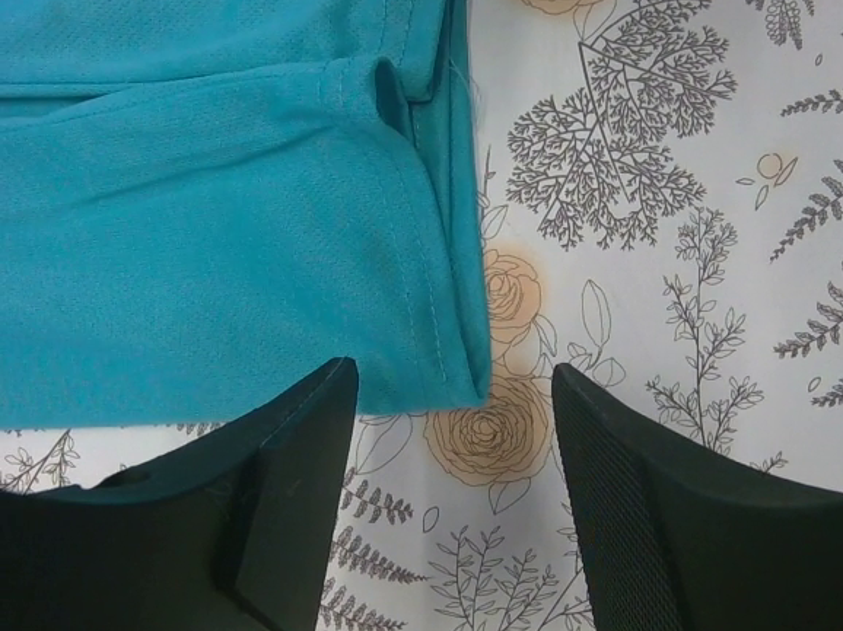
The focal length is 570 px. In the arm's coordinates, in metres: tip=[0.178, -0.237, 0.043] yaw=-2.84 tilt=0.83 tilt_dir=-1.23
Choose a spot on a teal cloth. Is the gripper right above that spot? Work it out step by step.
Teal cloth: pixel (238, 181)
Spot straight below the gripper: (454, 359)
Gap right in the picture ≈ -0.066 m
Gap up in the picture ≈ 0.054 m
Picture right, in the arm's axes = (cos(yaw), sin(yaw)) = (cos(-2.84), sin(-2.84)) = (-0.955, -0.297)
Picture up, in the arm's axes = (-sin(yaw), cos(yaw)) = (0.297, -0.955)
Move = gap right × picture right + gap up × picture up = -0.066 × (-0.955, -0.297) + 0.054 × (0.297, -0.955) = (0.079, -0.032) m
Target = tip + move = (0.178, -0.237) + (0.079, -0.032) = (0.257, -0.269) m
Distance to move = √(0.079² + (-0.032)²) = 0.085 m
Lined up (within 0.02 m)? 0.085 ≥ 0.02, so no
